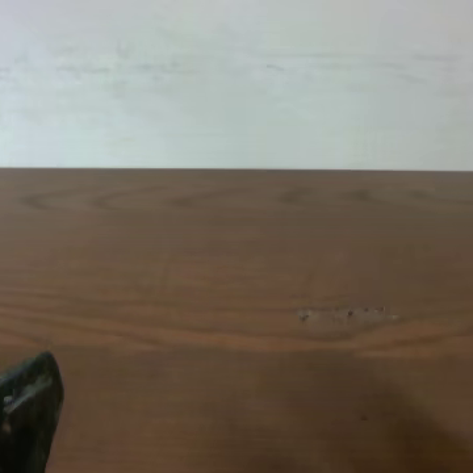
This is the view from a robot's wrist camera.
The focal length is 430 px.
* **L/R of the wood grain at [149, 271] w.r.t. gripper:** left
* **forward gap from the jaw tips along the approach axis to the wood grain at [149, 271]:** 11.2 inches
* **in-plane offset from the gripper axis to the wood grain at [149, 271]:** 4.4 inches to the left, 5.1 inches down
